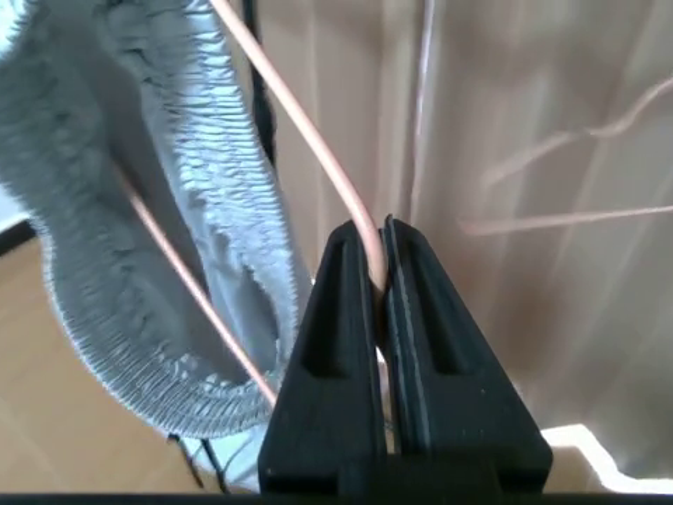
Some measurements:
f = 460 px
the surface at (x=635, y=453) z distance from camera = 101.6 cm
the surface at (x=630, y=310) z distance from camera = 77.5 cm
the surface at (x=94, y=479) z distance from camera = 104.9 cm
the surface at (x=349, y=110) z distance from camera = 79.2 cm
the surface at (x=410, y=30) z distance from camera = 66.0 cm
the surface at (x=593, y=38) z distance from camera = 54.0 cm
